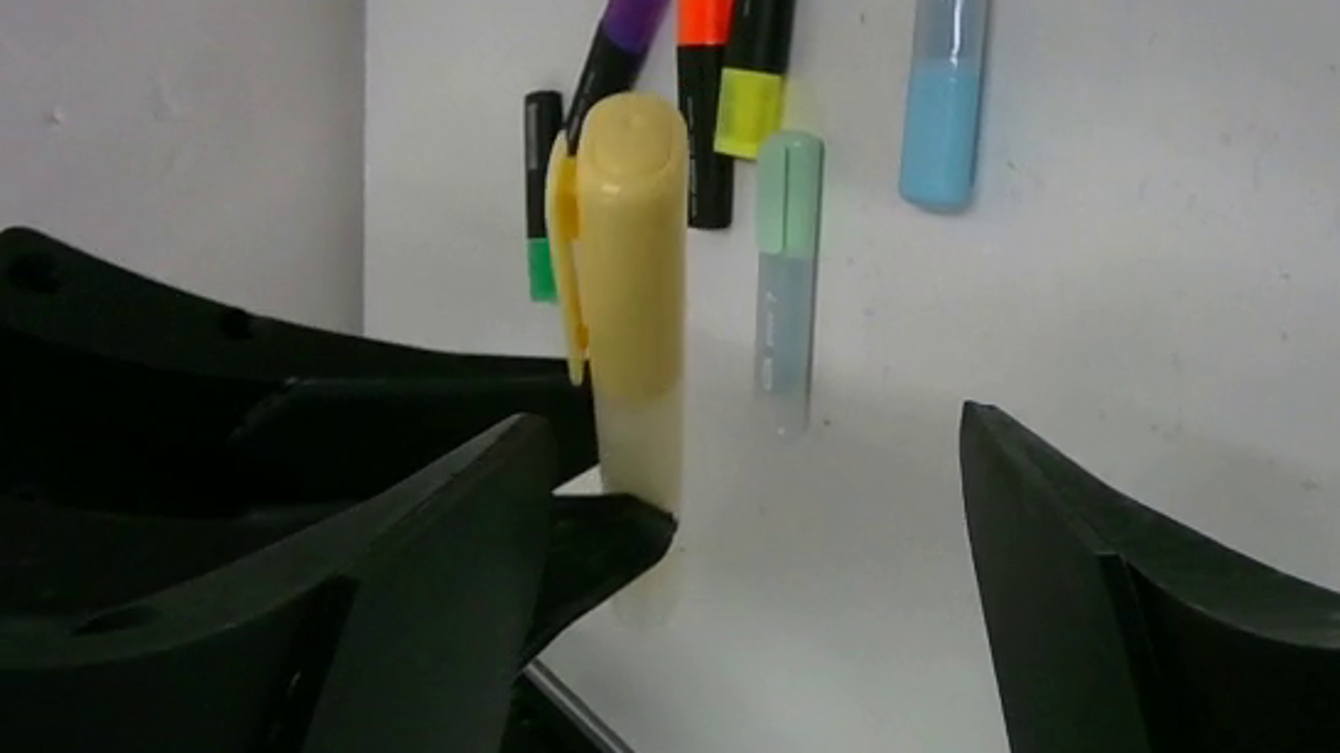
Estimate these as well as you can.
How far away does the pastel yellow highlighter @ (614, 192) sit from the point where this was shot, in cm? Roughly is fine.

About 12 cm

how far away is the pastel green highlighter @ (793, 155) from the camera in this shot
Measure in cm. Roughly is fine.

About 35 cm

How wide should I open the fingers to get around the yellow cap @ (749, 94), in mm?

About 23 mm

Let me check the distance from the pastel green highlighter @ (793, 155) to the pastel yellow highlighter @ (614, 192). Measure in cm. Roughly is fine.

About 24 cm

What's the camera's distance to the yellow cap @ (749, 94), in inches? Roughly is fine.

About 14 in

